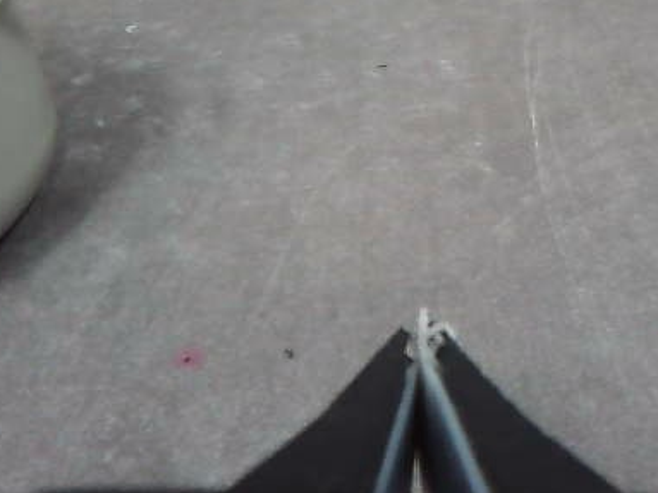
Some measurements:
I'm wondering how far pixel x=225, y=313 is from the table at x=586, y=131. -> 0.218 m
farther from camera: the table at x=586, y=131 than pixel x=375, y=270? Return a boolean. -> true
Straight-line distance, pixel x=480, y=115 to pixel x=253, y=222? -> 0.149 m
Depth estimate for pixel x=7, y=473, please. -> 0.265 m
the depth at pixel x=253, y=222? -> 0.362 m
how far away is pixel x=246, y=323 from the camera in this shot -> 0.309 m
